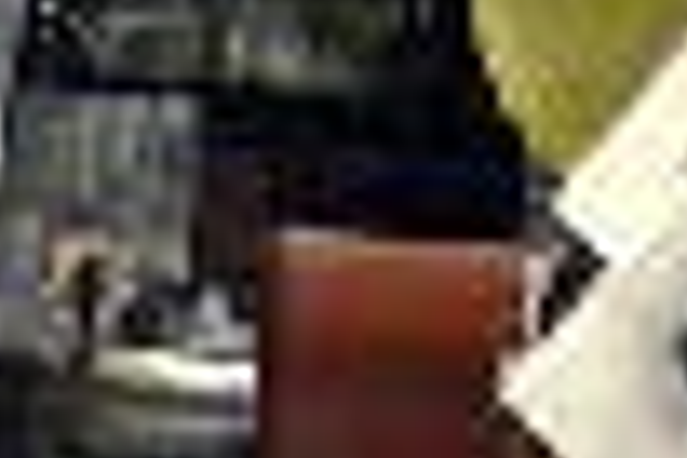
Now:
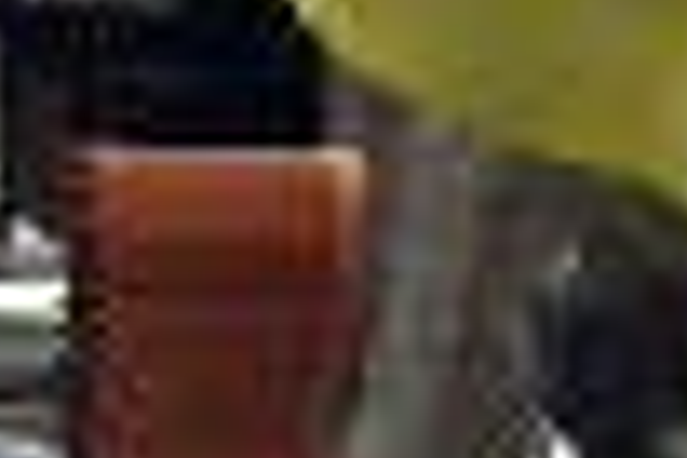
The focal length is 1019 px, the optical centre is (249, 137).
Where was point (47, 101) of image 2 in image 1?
[244, 180]
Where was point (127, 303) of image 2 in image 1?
[310, 392]
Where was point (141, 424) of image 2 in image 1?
out of view
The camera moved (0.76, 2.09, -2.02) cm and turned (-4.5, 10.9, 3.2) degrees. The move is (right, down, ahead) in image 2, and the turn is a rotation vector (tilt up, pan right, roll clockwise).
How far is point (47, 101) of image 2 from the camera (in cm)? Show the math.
Match in image 1: (244, 180)
Lens distortion: small
Corrected for the turn = (244, 180) rotated by (4.5, -10.9, -3.2) degrees = (48, 105)
Parallax in y = 105 − 101 = 4 px, too small to triangulate
Depth by eye ≈ 357.5 cm
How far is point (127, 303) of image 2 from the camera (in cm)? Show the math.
Match in image 1: (310, 392)
Lens distortion: small
Corrected for the turn = (310, 392) rotated by (4.5, -10.9, -3.2) degrees = (128, 311)
Parallax in y = 311 − 303 = 8 px, too small to triangulate
Depth by eye ≈ 264.9 cm
